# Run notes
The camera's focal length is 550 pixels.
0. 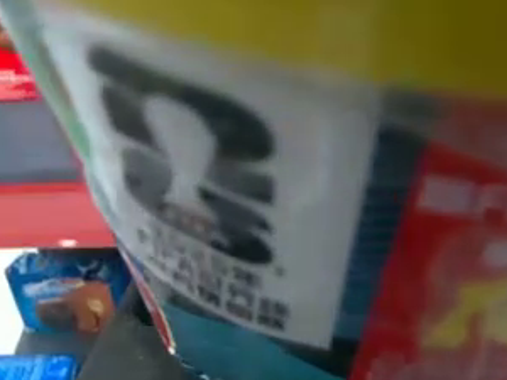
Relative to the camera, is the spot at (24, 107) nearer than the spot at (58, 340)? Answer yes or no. Yes.
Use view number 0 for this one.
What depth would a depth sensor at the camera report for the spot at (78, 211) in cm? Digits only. 32.5
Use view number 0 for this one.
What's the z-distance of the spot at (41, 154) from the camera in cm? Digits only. 34.6
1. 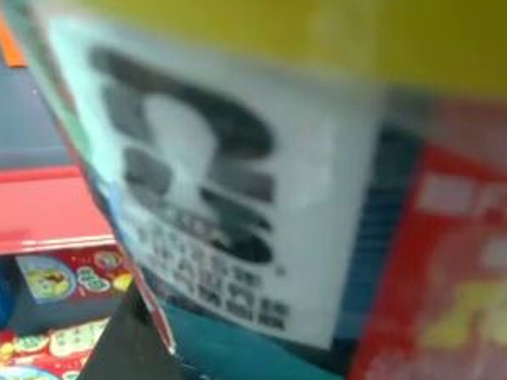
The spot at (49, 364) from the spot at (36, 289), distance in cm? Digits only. 9.6
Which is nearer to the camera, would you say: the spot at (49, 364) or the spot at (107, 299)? spot at (49, 364)
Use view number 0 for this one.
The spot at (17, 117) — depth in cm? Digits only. 37.4
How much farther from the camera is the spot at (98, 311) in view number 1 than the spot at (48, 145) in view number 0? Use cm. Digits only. 27.9
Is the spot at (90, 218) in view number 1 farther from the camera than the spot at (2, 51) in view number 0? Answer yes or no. No.
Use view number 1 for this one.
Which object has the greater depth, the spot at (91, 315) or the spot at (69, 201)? spot at (91, 315)
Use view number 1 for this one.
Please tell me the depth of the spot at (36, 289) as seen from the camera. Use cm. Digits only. 61.9
